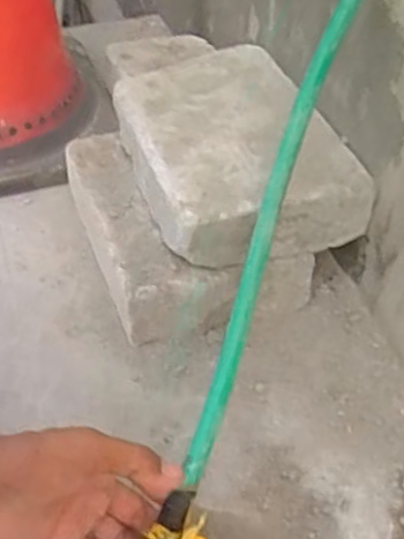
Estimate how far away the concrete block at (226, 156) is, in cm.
72.2
